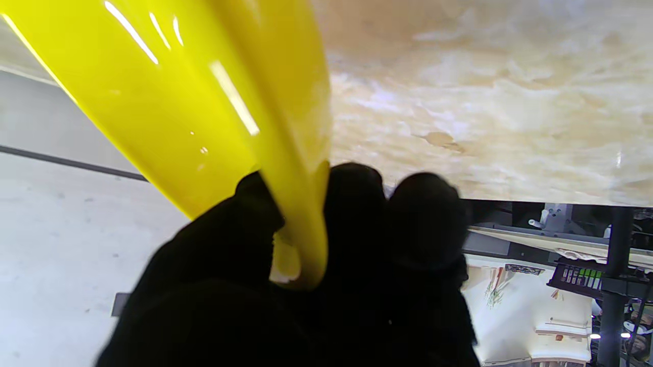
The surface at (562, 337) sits 100.9 in from the camera.
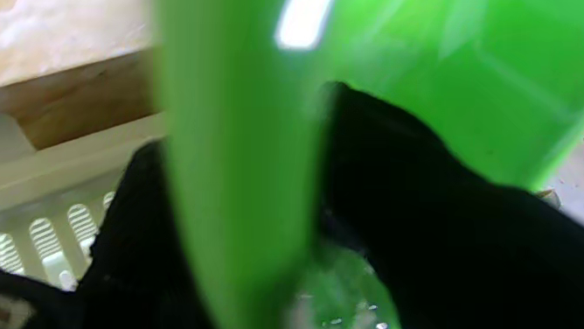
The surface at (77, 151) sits 9.5 in from the camera.
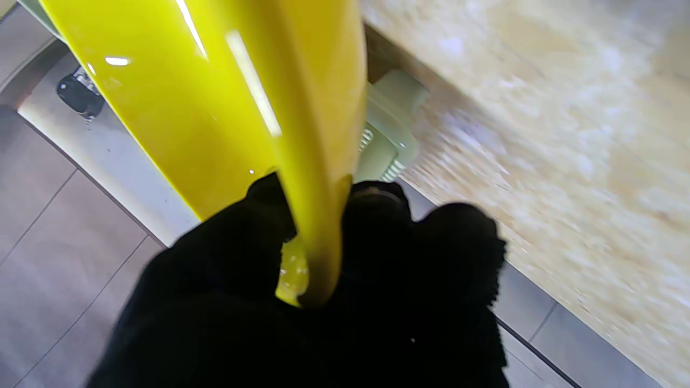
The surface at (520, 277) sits 20.4 in from the camera.
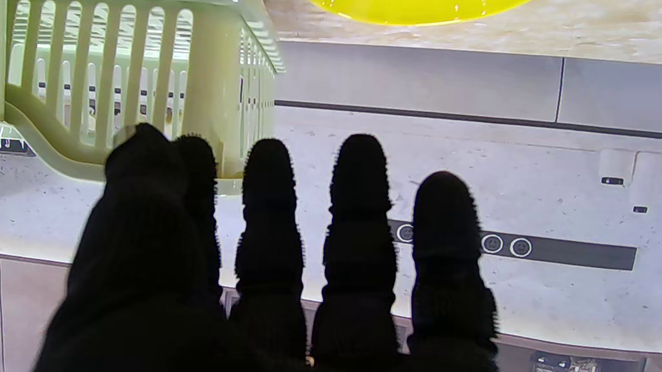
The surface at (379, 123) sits 21.2 in from the camera.
